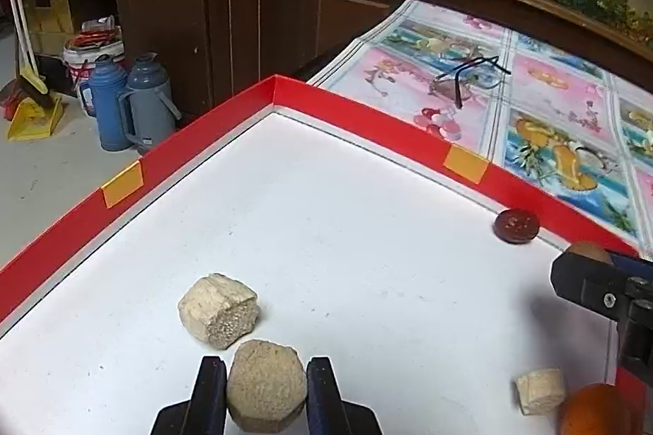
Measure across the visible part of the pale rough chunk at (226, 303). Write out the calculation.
Real size: about 2.7 cm
Edge pixels: (194, 338), (244, 284)
Apparent size = sqrt((244 - 194)^2 + (338 - 284)^2) = 74 px
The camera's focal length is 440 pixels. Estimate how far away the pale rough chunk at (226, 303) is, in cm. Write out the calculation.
Distance from the camera = focal length * real size / apparent size = 440 * 2.7 / 74 = 16.1 cm
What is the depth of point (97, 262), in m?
0.195
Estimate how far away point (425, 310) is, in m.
0.187
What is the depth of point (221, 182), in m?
0.236
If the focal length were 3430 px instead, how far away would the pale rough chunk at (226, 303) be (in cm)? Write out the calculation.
Distance from the camera = focal length * real size / apparent size = 3430 * 2.7 / 74 = 125.1 cm
